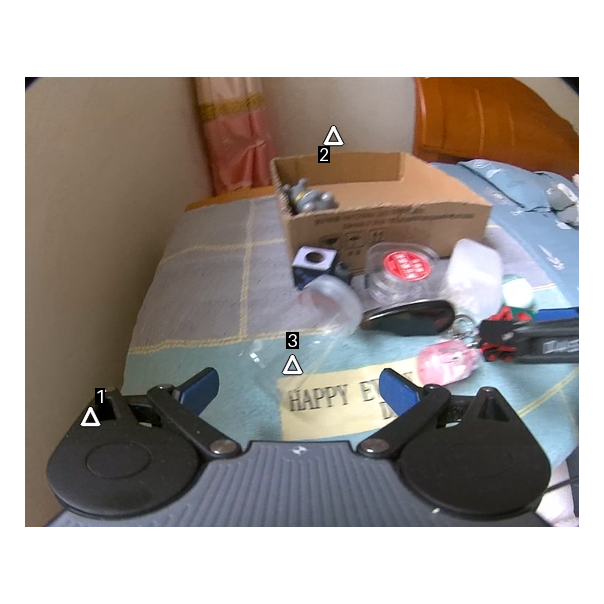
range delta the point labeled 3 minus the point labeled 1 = 14.5 centimeters
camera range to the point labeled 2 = 101.1 centimeters
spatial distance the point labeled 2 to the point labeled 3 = 119.2 centimeters
